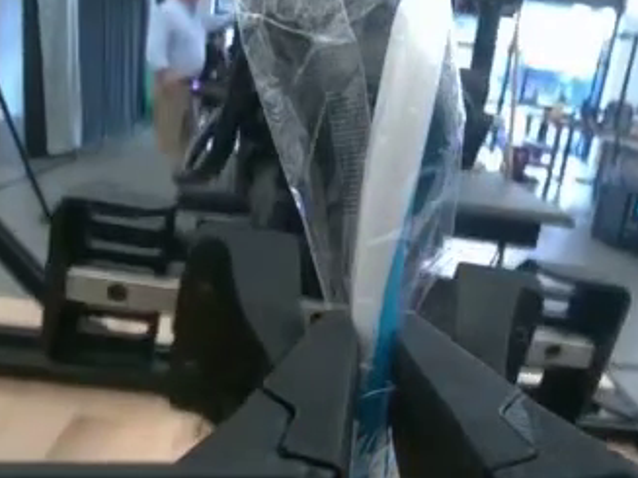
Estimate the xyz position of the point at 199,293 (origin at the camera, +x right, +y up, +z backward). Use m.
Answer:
(-0.033, -0.015, -0.176)

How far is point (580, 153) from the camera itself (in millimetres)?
4884

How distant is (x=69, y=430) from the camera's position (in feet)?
1.73

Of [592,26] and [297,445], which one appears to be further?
[592,26]

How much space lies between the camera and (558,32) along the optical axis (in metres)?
4.78

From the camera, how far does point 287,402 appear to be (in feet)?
0.23

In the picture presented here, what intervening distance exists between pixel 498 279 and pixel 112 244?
115 millimetres

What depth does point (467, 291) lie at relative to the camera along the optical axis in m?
0.18

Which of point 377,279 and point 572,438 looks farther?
point 377,279

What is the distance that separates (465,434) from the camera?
0.225ft

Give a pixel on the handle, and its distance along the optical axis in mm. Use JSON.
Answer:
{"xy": [375, 313], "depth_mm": 102}

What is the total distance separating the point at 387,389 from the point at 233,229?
8.8 cm

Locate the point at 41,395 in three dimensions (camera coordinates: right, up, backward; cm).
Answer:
(-24.9, -14.0, -57.1)

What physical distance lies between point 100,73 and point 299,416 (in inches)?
218.57

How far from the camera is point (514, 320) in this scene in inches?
7.06

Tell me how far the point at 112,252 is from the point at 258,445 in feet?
0.47

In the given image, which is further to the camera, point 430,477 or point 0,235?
point 0,235

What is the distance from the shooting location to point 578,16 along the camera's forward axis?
4718 millimetres
